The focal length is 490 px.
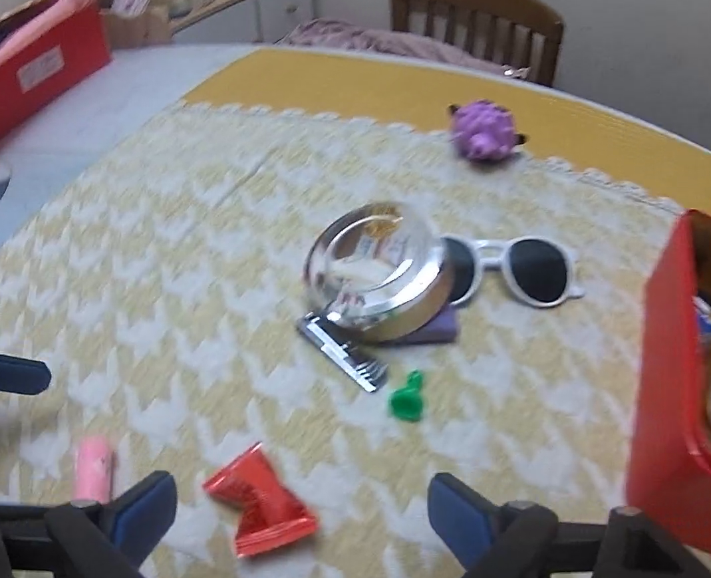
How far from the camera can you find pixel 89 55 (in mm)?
609

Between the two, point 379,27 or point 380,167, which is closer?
point 380,167

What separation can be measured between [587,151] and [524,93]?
0.13 m

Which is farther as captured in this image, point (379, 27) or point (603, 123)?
point (379, 27)

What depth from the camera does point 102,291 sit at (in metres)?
0.29

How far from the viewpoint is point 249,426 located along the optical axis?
224mm

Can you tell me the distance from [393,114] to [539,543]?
0.43 meters

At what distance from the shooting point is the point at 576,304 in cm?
28.3

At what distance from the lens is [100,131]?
470 mm

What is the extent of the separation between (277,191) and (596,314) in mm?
235

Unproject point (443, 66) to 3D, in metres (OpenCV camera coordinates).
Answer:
(0.109, -0.268, 0.547)

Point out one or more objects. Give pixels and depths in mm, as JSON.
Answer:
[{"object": "wooden chair", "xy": [475, 24], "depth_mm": 1030}, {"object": "round silver tin", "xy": [376, 280], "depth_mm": 245}, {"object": "red box", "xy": [675, 443], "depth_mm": 163}, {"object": "small comb", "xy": [346, 353], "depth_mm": 249}, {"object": "red wrapped packet", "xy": [259, 503], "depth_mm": 176}, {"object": "purple plush toy", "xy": [482, 130], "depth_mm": 364}]

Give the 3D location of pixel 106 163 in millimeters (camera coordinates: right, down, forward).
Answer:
(-224, -123, 406)

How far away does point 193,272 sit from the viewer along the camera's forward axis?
11.76 inches

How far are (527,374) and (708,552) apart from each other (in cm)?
13.8

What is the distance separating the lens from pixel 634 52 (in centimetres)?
95.7

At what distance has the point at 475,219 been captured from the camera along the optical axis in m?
0.34

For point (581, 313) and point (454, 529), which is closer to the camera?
point (454, 529)
